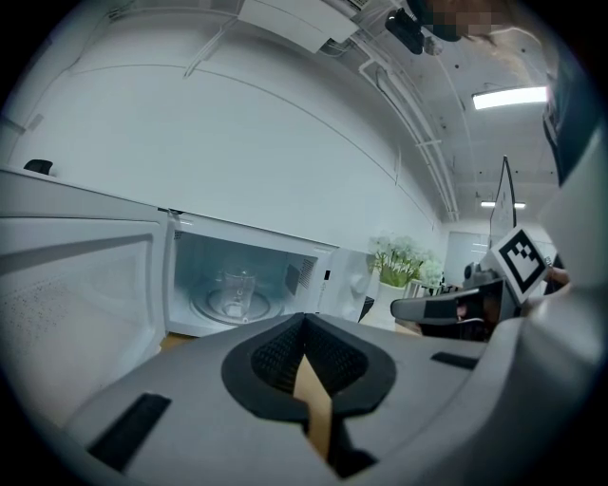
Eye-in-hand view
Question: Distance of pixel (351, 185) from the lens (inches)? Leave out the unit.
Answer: 53.3

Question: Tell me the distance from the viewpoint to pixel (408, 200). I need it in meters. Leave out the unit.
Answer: 2.000

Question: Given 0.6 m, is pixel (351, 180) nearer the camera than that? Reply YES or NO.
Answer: NO

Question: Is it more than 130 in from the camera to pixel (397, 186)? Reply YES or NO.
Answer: NO

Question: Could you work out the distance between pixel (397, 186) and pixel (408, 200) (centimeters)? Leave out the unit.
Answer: 43.1

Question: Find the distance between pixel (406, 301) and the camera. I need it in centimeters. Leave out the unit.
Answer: 14.0

